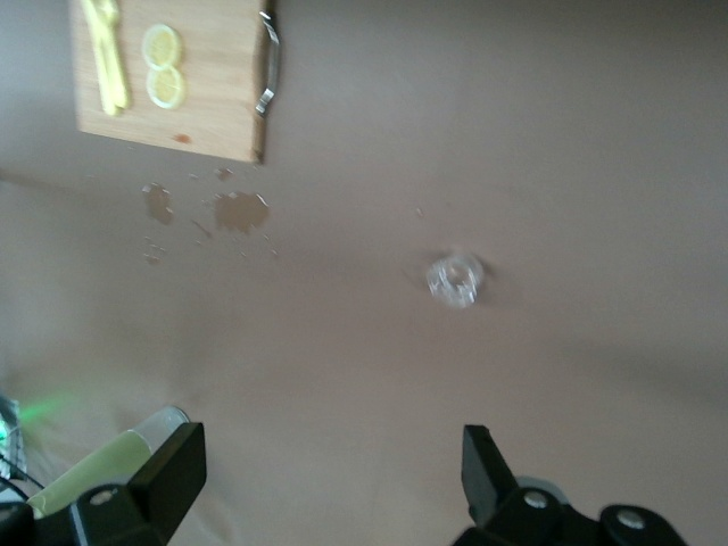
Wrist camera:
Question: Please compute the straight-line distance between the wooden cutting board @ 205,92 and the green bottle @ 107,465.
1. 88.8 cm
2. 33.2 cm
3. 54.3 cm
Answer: 3. 54.3 cm

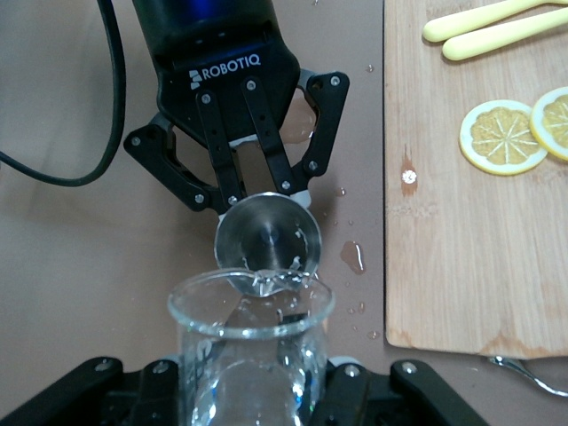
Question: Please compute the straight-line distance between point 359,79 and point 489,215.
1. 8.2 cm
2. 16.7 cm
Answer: 2. 16.7 cm

